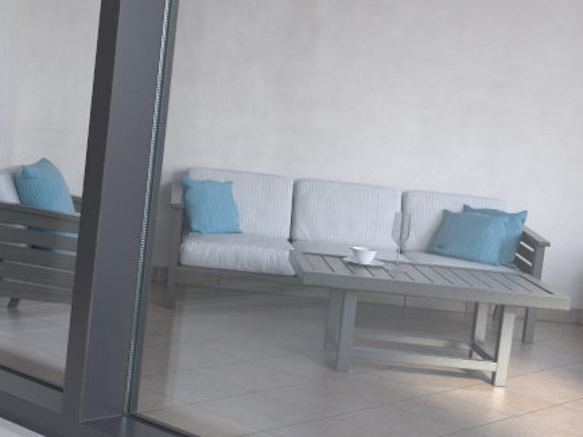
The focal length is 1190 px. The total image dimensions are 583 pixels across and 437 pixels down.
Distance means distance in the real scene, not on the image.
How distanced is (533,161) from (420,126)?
226mm

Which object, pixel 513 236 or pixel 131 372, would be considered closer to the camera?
pixel 513 236

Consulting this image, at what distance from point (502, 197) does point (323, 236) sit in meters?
0.38

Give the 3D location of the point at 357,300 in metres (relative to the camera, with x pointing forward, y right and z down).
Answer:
(2.17, 0.12, 0.15)

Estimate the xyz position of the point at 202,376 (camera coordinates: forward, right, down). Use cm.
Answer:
(242, -18, 32)

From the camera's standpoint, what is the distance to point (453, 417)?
80.6 inches

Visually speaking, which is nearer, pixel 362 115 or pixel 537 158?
pixel 537 158

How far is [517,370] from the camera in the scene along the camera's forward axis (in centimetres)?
197

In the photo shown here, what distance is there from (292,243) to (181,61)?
1.55 feet

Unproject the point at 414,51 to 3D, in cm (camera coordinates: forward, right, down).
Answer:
(210, 21, -29)

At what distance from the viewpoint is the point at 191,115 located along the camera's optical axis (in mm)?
2433

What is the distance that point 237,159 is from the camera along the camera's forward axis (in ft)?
7.73

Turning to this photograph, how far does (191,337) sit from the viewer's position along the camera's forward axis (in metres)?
2.43

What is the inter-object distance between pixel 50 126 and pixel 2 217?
0.28 m

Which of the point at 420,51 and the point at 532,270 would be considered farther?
the point at 420,51

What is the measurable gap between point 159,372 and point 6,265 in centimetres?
56

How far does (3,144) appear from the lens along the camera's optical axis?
283 centimetres

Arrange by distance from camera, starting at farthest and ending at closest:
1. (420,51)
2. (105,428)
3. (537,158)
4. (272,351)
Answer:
(105,428) → (272,351) → (420,51) → (537,158)

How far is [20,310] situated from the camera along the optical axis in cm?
279

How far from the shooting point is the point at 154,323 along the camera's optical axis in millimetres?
2503

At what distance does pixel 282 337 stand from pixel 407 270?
31 cm

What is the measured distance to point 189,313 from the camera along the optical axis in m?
2.44

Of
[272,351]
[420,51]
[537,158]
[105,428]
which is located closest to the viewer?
[537,158]
